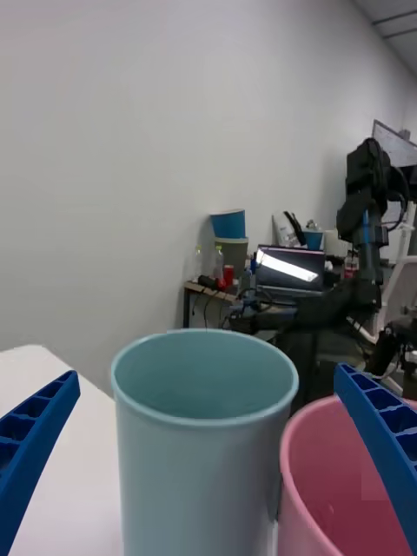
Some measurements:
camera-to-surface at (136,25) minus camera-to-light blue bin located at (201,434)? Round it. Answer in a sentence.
Taking the light blue bin located at (201,434) as the reference, the surface at (136,25) is farther away by 1.2 m.
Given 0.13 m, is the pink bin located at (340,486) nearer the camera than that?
No
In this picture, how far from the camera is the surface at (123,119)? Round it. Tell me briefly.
The depth of the surface at (123,119) is 1.4 m.
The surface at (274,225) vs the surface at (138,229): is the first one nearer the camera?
No
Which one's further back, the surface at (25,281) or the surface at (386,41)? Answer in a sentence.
Between the surface at (25,281) and the surface at (386,41), the object deeper in the scene is the surface at (386,41).
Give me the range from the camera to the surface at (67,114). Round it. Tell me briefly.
The surface at (67,114) sits 1.3 m from the camera.
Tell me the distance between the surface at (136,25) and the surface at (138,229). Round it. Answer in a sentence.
The distance from the surface at (136,25) to the surface at (138,229) is 0.9 m.
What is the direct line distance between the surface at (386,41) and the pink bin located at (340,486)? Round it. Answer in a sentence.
Between the surface at (386,41) and the pink bin located at (340,486), the distance is 4.4 m.
